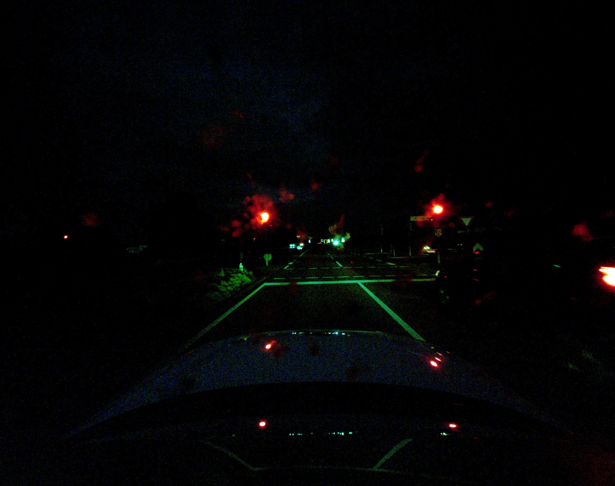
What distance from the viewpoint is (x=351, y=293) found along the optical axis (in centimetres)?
678

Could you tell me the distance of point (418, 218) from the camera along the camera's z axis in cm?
2158

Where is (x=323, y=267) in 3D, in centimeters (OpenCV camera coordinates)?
(75, 157, 1422)

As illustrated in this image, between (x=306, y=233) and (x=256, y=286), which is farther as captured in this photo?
(x=306, y=233)

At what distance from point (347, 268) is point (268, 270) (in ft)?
15.1

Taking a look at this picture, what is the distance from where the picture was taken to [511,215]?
13.0 metres

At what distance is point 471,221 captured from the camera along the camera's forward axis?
1417 cm

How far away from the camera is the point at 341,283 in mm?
8286

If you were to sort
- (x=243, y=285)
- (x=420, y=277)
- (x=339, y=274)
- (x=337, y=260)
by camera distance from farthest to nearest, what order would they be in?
(x=337, y=260) > (x=339, y=274) > (x=420, y=277) > (x=243, y=285)

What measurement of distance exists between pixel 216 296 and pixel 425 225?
13086mm

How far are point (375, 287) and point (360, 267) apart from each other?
6.50 meters

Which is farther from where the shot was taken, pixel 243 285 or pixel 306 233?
pixel 306 233

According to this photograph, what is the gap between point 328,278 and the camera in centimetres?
962

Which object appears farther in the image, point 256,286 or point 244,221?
point 244,221

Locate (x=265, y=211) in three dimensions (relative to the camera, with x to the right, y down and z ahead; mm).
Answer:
(-3004, -1929, 14917)

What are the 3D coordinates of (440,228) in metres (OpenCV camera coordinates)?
(7.84, -0.81, 14.06)

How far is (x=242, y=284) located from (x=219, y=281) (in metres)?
0.72

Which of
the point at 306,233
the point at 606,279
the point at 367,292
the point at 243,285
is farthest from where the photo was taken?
the point at 306,233

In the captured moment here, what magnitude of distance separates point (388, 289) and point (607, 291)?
5.08 metres

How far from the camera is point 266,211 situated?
15.0 metres

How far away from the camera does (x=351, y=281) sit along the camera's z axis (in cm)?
875

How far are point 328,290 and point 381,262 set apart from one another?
10.9 meters

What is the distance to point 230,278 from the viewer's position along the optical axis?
7788 millimetres
